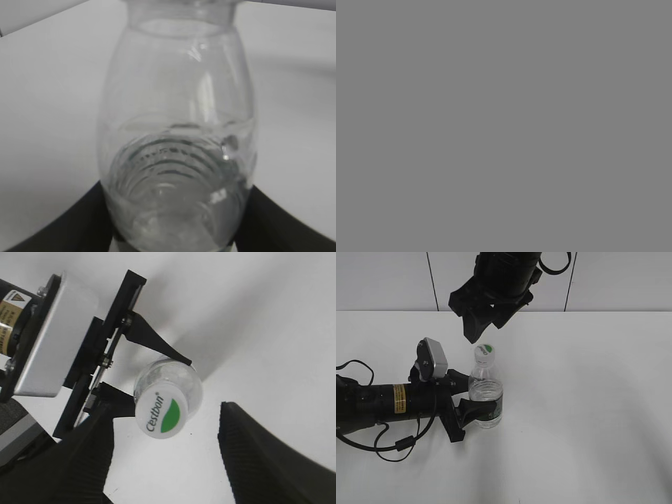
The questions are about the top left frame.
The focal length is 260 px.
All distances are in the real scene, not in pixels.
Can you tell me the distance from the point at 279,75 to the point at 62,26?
361mm

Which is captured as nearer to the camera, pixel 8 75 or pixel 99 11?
pixel 8 75

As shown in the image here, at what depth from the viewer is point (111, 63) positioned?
35.1 centimetres

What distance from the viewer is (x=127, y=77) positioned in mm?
325

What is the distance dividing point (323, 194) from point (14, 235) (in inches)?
8.53

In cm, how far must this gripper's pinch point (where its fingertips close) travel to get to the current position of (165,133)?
12.9

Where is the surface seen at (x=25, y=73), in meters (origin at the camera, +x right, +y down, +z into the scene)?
(-0.179, -0.055, 0.325)

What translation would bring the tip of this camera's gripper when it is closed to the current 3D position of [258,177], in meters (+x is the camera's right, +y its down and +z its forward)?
(0.069, 0.012, 0.086)

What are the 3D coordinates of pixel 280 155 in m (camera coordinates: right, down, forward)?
(0.098, 0.033, 0.225)

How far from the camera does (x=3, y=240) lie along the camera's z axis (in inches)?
6.46

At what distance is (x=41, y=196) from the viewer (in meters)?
0.190

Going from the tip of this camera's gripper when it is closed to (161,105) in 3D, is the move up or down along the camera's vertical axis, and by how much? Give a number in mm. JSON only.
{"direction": "up", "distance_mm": 49}

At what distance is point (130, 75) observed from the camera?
33.0cm

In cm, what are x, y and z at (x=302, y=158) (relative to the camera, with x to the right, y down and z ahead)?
(11.5, 3.5, 22.2)

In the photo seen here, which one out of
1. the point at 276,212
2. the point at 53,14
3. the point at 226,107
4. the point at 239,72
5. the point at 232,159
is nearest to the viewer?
the point at 276,212

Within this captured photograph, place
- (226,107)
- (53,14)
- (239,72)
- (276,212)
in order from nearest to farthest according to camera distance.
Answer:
(276,212)
(226,107)
(239,72)
(53,14)

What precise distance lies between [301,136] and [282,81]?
0.333 feet

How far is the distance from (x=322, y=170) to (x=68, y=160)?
0.683 feet

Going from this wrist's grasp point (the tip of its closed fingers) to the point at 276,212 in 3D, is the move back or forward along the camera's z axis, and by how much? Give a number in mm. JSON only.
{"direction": "back", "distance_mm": 36}

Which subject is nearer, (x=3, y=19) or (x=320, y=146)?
(x=320, y=146)

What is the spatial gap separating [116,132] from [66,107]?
66 mm

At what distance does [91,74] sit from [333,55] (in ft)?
1.130

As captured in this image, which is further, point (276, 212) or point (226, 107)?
point (226, 107)

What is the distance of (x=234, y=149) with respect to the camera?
0.231 meters

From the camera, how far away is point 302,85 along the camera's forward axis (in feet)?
1.035

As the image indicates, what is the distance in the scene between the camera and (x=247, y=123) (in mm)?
259

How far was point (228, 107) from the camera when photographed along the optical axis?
11.05 inches
